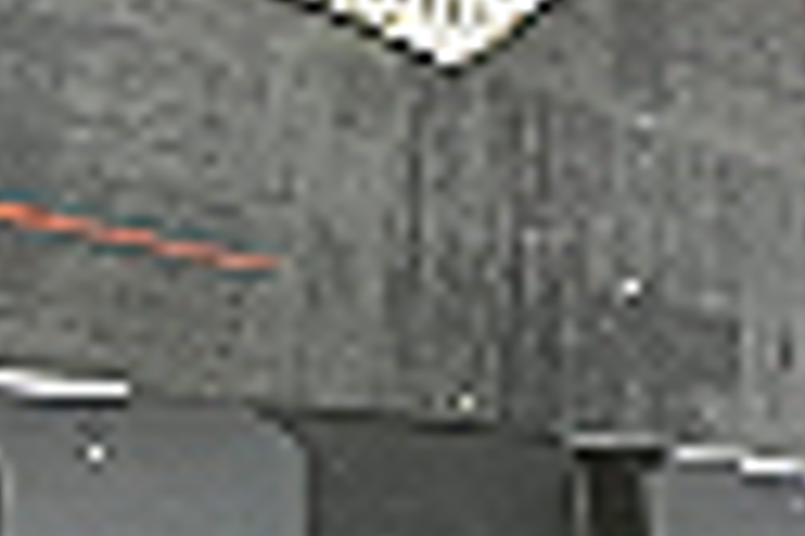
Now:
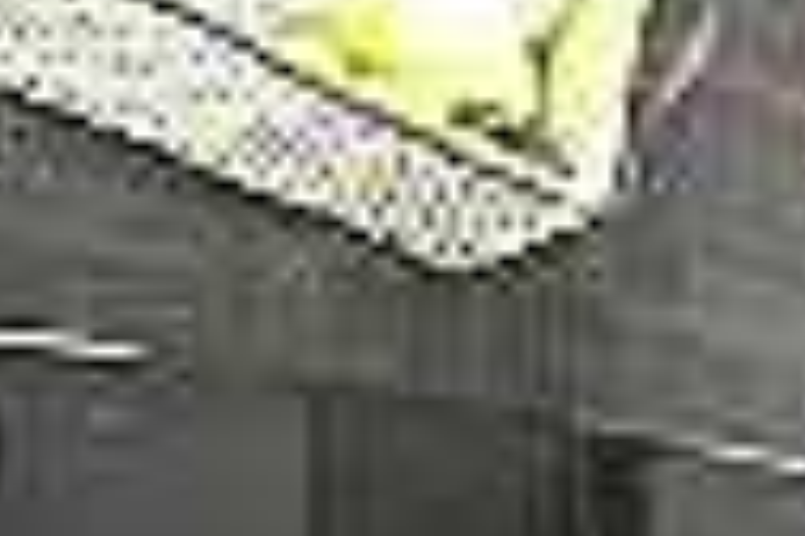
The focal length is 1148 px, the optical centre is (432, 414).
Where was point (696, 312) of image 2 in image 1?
[685, 119]
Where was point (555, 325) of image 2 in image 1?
[553, 126]
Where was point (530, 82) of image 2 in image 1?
out of view
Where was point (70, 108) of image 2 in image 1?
out of view
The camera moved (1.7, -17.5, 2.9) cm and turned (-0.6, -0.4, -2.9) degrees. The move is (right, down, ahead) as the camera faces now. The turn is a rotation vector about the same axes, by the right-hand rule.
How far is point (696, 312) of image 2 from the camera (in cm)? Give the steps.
In image 1: (685, 119)
Lens distortion: small
With the camera's turn undone = (685, 119) rotated by (0.6, 0.4, 2.9) degrees = (709, 119)
Disparity in y = 119 - 312 = -193 px
Pixels from centre = 119 - 414 = -295 px
Depth = (focal length × move down - pixels from centre × move ahead) / disparity = (1148 × (-17.5) - (-295) × 2.9) / (-193) = (-20090 - (-855.5)) / (-193) = -19234.5 / (-193) = 99.7 cm
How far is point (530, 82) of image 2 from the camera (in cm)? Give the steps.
In image 1: out of view, so can't triangulate
Depth by eye ≈ 78.7 cm
